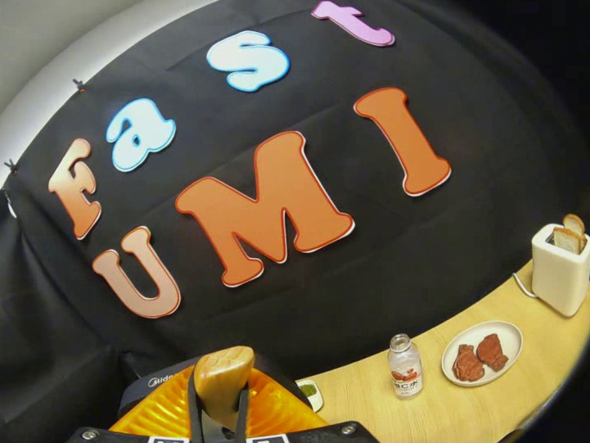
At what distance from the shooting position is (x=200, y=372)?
3.70 inches

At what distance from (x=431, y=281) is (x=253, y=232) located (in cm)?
51.0

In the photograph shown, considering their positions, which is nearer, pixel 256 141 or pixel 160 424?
pixel 160 424

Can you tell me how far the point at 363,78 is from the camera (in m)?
0.59

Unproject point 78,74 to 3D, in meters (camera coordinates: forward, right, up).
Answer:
(0.585, -0.730, 0.698)

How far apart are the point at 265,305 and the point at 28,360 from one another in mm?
797

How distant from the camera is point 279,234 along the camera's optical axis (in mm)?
624

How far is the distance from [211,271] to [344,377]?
500 mm

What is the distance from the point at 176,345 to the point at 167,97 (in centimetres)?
90.4

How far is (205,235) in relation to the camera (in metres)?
0.63

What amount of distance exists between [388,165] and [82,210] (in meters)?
0.92

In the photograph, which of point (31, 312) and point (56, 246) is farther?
point (56, 246)

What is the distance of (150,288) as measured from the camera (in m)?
0.68

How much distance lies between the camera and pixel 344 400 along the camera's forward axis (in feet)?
1.61

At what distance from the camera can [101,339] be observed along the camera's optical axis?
69.6 centimetres

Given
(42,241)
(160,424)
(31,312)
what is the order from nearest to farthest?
1. (160,424)
2. (31,312)
3. (42,241)

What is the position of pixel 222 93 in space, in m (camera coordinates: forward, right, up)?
(0.596, -0.158, 0.385)

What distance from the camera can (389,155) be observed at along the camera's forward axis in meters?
0.61

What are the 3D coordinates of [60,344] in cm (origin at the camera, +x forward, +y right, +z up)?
(51.7, -76.0, -47.1)

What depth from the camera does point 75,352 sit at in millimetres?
551

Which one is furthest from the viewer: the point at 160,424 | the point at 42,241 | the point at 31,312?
the point at 42,241

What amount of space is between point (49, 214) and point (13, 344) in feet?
1.87

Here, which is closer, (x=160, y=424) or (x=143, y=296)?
(x=160, y=424)
